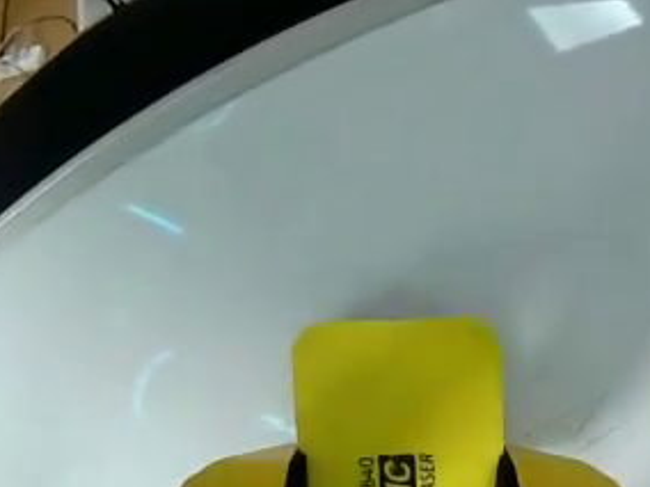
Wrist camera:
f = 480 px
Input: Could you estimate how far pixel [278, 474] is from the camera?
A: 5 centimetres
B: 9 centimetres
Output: B
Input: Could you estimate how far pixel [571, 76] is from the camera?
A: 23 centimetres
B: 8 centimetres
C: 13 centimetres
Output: C
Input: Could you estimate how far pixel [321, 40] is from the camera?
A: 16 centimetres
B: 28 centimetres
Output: A
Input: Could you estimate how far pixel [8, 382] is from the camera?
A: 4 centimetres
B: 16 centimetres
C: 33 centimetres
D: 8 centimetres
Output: B
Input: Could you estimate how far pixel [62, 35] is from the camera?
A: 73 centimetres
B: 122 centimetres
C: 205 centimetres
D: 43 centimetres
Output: B
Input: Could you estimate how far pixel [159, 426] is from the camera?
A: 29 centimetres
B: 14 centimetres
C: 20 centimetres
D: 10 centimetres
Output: B
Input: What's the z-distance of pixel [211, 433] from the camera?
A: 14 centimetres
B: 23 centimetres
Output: A
